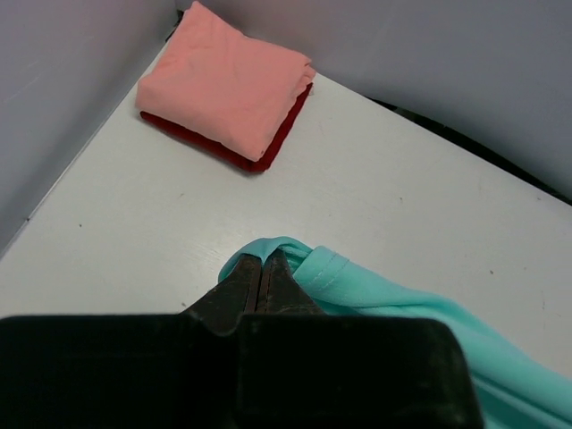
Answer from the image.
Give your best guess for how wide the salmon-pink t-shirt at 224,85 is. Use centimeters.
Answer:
Side to side, the width of the salmon-pink t-shirt at 224,85 is about 23.9 cm.
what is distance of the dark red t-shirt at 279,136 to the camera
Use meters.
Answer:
The dark red t-shirt at 279,136 has a depth from the camera of 0.600 m.
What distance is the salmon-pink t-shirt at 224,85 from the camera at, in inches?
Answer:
The range from the camera to the salmon-pink t-shirt at 224,85 is 21.4 in.
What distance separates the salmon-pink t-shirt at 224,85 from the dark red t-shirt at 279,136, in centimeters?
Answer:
Straight-line distance, the salmon-pink t-shirt at 224,85 to the dark red t-shirt at 279,136: 12.2 cm.
